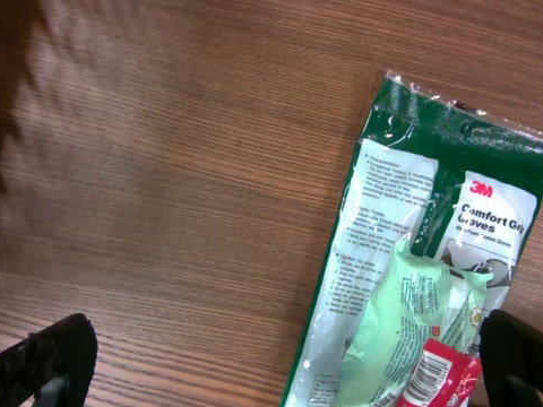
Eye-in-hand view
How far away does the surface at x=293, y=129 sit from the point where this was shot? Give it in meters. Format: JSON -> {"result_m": 0.251}
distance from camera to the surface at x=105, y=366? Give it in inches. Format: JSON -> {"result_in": 9.9}
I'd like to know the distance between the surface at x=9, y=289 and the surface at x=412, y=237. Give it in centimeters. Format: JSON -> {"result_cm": 26.9}
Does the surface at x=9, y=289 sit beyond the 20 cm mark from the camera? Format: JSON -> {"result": true}
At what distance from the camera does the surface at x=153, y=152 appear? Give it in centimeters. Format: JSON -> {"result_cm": 24.9}
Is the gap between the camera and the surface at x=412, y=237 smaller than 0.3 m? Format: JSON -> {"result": true}
